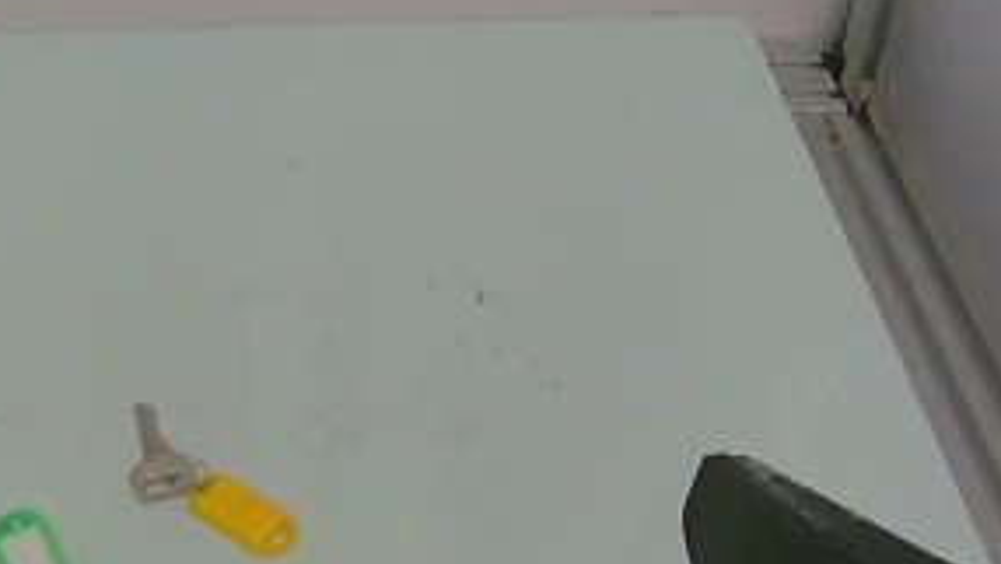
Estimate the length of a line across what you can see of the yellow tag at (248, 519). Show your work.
Actual size ≈ 4.4 cm
Edges: (200, 487), (293, 549)
Size in the image = √((293 − 200)² + (549 − 487)²) = 112 px
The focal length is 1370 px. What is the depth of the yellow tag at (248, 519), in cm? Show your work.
Distance from the camera = focal length × actual size / size in the image = 1370 × 4.4 / 112 = 53.8 cm
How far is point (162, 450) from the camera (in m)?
0.54
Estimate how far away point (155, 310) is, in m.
0.60
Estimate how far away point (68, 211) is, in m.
0.66
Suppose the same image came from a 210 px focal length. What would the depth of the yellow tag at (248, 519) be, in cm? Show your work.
Distance from the camera = focal length × actual size / size in the image = 210 × 4.4 / 112 = 8.3 cm
